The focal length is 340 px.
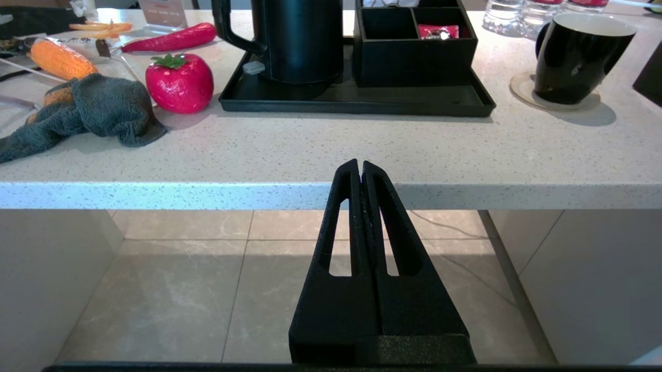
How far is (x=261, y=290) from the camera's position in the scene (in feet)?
4.251

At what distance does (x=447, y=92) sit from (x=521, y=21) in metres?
0.328

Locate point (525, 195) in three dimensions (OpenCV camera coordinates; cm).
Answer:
(20.8, 0.6, 35.7)

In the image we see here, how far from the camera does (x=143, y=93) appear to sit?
394mm

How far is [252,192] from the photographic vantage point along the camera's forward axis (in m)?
0.350

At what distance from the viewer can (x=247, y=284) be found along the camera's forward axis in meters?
1.310

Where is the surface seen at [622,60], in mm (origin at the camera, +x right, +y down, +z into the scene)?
(500, -221, 571)

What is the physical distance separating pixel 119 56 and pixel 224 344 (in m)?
0.950

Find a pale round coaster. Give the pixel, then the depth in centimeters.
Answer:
(523, 90), 49.6 centimeters

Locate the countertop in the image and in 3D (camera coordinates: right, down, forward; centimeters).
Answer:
(310, 150), at (-2.2, -4.6, 38.9)

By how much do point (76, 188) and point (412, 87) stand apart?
44.5cm

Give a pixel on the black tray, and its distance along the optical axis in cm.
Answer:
(357, 101), 43.9 cm

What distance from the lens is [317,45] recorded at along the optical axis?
481 millimetres

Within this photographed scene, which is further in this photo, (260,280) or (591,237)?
(260,280)

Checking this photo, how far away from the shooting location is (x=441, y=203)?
36.2cm

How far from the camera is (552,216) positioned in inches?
40.41

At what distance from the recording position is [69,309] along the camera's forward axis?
1.178 meters

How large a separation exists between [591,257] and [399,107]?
2.539ft

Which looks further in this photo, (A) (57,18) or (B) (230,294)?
(B) (230,294)

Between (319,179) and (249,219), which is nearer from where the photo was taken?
(319,179)
